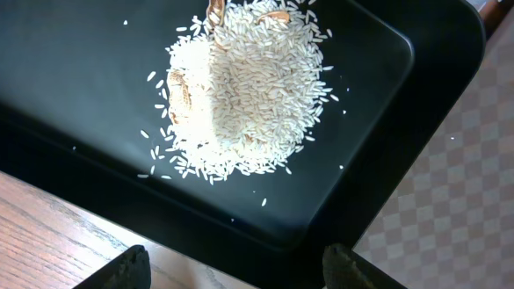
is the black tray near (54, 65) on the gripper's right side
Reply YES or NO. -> NO
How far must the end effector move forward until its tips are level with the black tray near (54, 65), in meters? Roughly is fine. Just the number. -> 0.11
